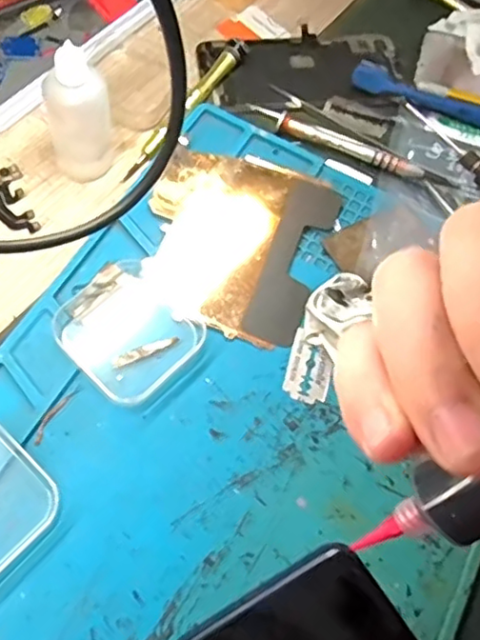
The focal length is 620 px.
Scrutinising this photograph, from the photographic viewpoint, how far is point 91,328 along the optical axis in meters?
0.314

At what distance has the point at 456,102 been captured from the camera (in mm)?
405

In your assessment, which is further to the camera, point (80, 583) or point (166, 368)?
point (166, 368)

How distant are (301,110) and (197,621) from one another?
1.005ft

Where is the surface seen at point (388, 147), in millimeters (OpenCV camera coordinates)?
(91, -108, 396)

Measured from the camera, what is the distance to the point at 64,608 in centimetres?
26.1

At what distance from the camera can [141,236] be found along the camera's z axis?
343mm

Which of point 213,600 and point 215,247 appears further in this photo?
point 215,247

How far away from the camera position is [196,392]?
1.023 ft

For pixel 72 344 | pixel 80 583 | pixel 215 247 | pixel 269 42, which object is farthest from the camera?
pixel 269 42

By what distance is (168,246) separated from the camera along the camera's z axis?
0.342 metres

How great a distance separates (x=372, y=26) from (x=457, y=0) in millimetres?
67

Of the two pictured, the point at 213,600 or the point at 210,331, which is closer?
the point at 213,600

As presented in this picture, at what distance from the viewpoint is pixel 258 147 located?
388mm

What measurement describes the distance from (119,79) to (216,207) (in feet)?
0.422

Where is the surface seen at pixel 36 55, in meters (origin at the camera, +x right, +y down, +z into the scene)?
(-0.135, -0.175, 0.401)

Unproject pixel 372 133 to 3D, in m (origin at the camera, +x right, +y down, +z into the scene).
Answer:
(0.084, -0.119, 0.405)

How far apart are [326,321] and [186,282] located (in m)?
0.077

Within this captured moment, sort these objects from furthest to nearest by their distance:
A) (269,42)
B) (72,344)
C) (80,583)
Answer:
(269,42)
(72,344)
(80,583)

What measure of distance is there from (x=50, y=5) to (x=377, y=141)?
0.246 meters

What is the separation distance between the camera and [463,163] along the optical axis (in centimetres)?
38.9

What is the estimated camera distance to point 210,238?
34.7 cm

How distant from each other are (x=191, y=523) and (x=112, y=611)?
5.0cm
